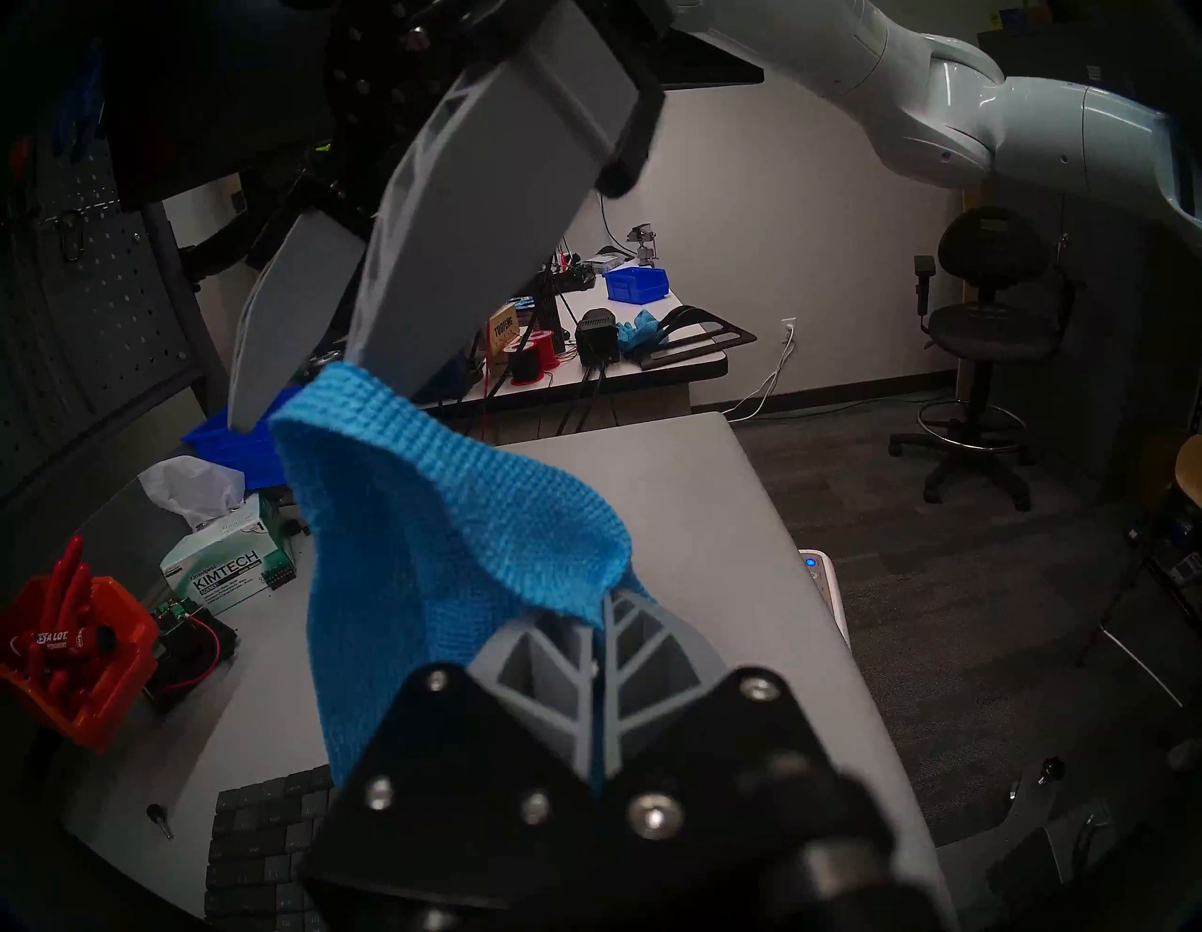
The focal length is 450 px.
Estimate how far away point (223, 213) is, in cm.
59.9
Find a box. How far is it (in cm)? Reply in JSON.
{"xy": [235, 558], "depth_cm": 42.1}
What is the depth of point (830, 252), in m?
2.079
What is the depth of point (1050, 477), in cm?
169.8
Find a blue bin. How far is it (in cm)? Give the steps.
Position in the image: (636, 283)
Endpoints: (607, 289), (667, 280)
Span in the image = sqrt((667 - 607)^2 + (289 - 280)^2) = 61 px
Physical span ≈ 17.8 cm
Depth = focal length * physical span / span in the image = 450 * 17.8 / 61 = 131.3 cm
